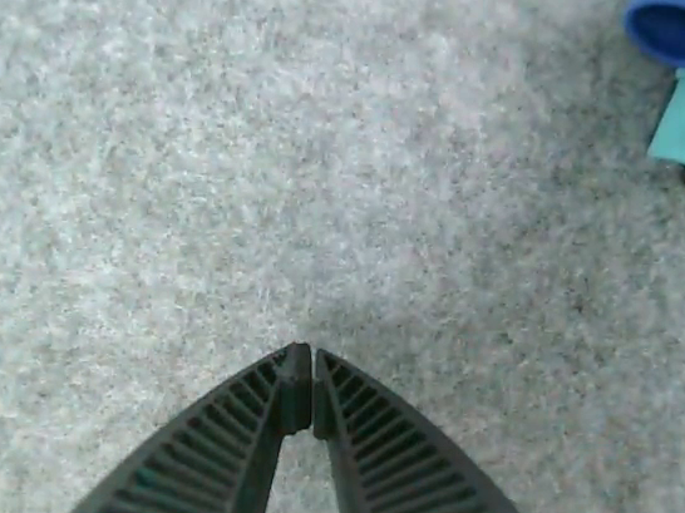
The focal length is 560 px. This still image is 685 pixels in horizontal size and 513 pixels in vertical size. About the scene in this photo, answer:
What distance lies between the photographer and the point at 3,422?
137 mm

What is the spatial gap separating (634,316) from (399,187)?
65 millimetres

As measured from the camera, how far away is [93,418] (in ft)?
0.449

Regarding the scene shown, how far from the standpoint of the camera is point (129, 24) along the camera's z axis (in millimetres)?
148

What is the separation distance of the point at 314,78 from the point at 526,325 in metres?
0.082

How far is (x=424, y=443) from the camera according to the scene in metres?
0.093

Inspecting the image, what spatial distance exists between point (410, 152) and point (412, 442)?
0.075 meters

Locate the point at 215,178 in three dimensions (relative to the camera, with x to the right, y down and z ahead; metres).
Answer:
(-0.032, -0.020, 0.143)

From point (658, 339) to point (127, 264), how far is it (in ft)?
0.429

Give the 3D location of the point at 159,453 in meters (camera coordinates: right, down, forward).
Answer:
(-0.029, 0.031, 0.090)

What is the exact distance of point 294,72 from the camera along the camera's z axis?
0.146m

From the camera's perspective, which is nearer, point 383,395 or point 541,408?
point 383,395

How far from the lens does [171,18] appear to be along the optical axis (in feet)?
0.487

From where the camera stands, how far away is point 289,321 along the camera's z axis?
0.454 ft

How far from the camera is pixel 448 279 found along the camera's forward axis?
138 millimetres

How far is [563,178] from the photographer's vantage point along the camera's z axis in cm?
14.1

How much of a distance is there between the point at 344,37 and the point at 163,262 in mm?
73

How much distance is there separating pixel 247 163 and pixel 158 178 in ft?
0.074

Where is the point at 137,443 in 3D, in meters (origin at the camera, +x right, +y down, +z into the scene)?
(-0.049, 0.045, 0.135)

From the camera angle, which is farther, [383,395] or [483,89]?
[483,89]

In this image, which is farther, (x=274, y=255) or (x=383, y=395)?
(x=274, y=255)
